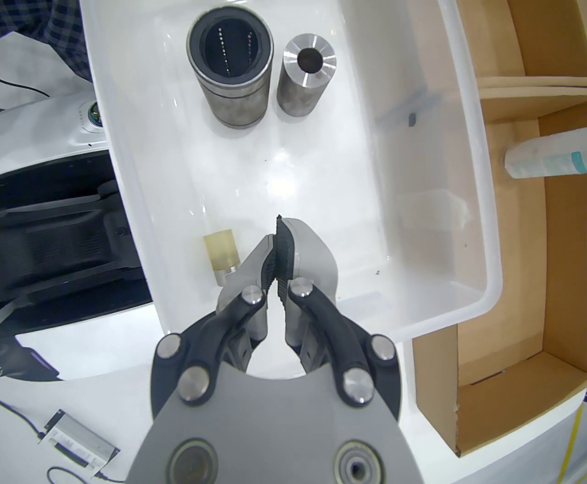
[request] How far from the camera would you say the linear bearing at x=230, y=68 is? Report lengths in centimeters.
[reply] 16.0 centimeters
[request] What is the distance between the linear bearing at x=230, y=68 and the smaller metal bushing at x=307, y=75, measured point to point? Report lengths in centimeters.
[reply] 5.9 centimeters
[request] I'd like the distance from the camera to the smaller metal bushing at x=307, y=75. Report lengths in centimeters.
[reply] 15.0 centimeters
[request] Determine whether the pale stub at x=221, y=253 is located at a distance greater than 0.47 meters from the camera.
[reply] no
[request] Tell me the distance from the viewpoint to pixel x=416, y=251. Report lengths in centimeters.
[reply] 18.9 centimeters
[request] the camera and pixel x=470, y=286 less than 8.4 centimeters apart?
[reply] no
